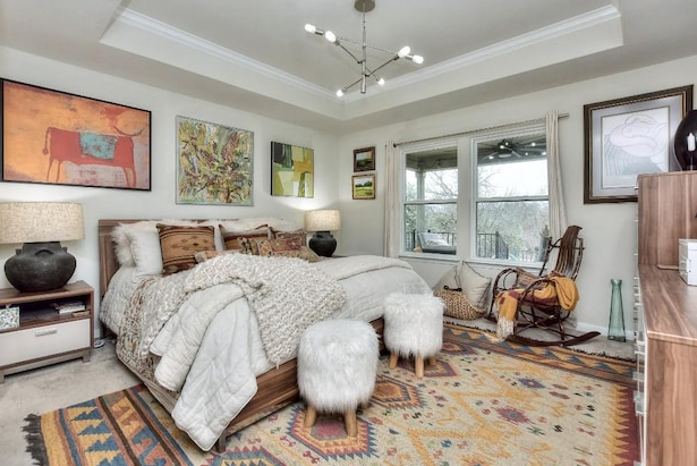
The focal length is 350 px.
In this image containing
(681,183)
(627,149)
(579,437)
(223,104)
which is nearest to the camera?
(579,437)

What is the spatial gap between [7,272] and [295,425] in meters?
2.30

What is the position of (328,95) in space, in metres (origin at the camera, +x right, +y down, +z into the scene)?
(-0.26, -1.73, 4.43)

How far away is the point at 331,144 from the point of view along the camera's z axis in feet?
17.4

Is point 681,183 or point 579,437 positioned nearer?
point 579,437

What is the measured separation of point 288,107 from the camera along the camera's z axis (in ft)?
13.5

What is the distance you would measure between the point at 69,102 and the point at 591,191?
4.71 metres

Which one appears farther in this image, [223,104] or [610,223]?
[223,104]

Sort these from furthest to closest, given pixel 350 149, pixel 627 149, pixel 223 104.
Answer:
pixel 350 149
pixel 223 104
pixel 627 149

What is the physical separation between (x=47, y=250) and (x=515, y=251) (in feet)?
14.0

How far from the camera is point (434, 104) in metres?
4.03

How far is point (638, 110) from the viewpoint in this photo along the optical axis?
121 inches

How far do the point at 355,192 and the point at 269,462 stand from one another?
404 centimetres

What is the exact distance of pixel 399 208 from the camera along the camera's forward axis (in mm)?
4740

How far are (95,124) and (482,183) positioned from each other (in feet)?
13.0

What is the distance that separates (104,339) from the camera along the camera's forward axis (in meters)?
3.07

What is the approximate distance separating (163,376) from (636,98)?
4140mm

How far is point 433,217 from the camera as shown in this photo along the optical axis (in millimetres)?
4600

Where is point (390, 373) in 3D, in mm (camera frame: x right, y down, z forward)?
(295, 986, 2452)

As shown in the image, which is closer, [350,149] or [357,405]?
[357,405]

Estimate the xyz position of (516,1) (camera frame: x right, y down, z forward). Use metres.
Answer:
(1.25, -1.73, 2.61)

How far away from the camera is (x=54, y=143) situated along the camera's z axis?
9.43 ft

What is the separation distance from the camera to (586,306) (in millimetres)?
3398
